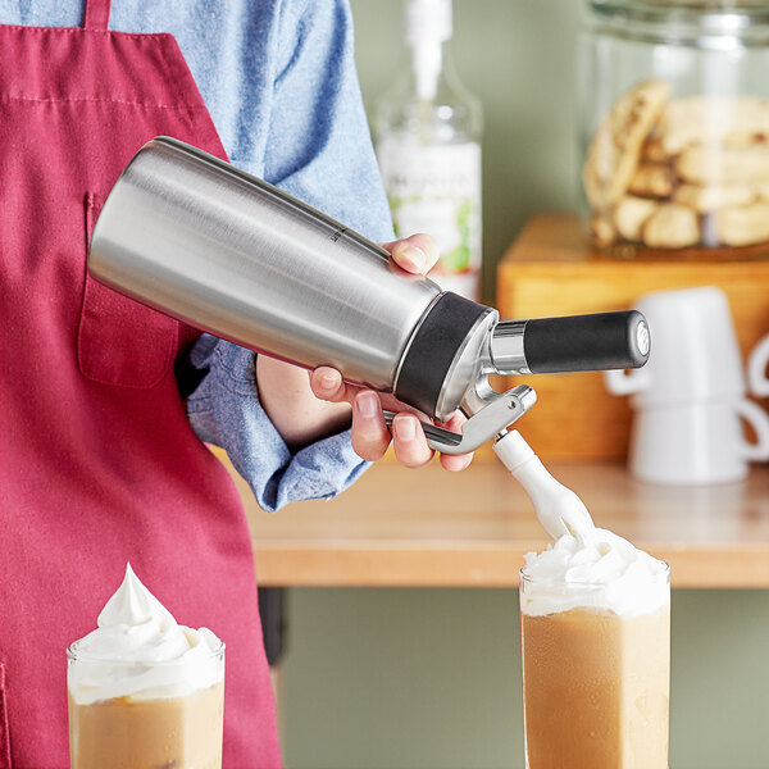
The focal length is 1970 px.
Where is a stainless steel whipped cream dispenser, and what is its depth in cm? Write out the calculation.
Pixel: (327, 295)
Edge pixels: (104, 210), (642, 364)
Span in pixels = √((642 − 104)² + (364 − 210)²) = 560 px
Real span ≈ 25.8 cm
Depth = focal length × real span ÷ span in pixels = 1970 × 25.8 ÷ 560 = 90.8 cm
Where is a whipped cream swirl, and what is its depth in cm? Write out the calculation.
Pixel: (142, 651)
Edge pixels: (71, 653), (222, 650)
Span in pixels = √((222 − 71)² + (653 − 650)²) = 151 px
Real span ≈ 6.8 cm
Depth = focal length × real span ÷ span in pixels = 1970 × 6.8 ÷ 151 = 88.7 cm
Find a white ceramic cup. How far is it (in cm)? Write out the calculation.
Pixel: (685, 351)
Edge pixels: (642, 408), (726, 295)
Span in pixels = √((726 − 642)² + (408 − 295)²) = 141 px
Real span ≈ 11.5 cm
Depth = focal length × real span ÷ span in pixels = 1970 × 11.5 ÷ 141 = 160.7 cm
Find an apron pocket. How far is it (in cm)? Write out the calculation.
Pixel: (121, 332)
Edge pixels: (87, 196), (141, 386)
Span in pixels = √((141 − 87)² + (386 − 196)²) = 198 px
Real span ≈ 11.0 cm
Depth = focal length × real span ÷ span in pixels = 1970 × 11.0 ÷ 198 = 109.4 cm
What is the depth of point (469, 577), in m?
1.454
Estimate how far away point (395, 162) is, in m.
1.711
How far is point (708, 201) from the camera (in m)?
1.618
